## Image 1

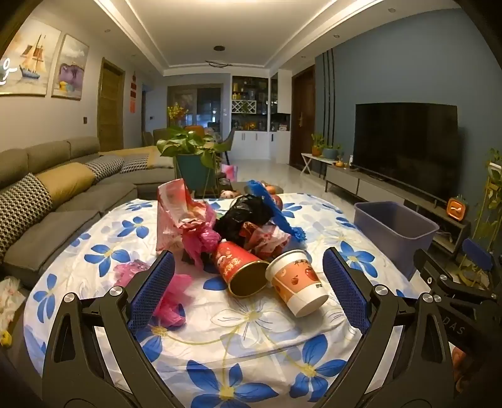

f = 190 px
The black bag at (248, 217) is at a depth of 32 cm.
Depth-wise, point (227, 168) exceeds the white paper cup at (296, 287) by 216 cm.
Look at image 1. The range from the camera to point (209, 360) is 16 cm.
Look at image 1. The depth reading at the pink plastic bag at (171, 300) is 23 cm.
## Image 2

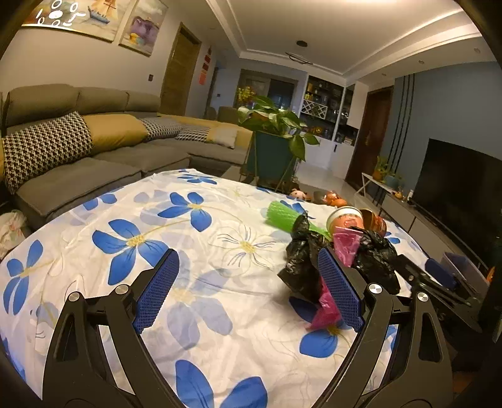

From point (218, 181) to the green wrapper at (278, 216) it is 19 cm.
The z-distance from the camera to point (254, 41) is 314 cm.
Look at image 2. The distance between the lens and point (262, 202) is 42 cm.
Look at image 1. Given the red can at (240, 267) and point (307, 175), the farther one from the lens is point (307, 175).
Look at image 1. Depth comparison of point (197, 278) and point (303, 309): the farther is point (197, 278).
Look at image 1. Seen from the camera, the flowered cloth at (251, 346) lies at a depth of 18 cm.
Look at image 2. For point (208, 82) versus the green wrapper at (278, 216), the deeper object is point (208, 82).
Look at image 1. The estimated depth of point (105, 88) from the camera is 200 cm.
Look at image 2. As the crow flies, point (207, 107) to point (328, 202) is 434 cm.
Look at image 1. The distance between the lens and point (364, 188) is 177 cm.
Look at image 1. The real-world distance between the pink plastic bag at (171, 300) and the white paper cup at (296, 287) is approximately 17 cm.
